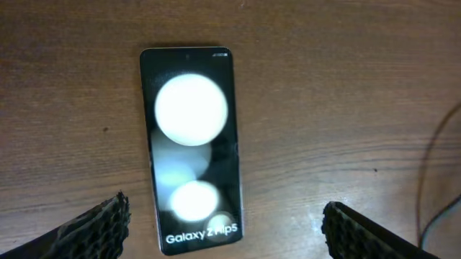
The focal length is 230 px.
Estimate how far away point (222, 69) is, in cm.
18.6
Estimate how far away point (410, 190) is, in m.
0.252
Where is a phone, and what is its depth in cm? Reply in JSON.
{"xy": [186, 73], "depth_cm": 17.9}
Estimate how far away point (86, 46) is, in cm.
16.9
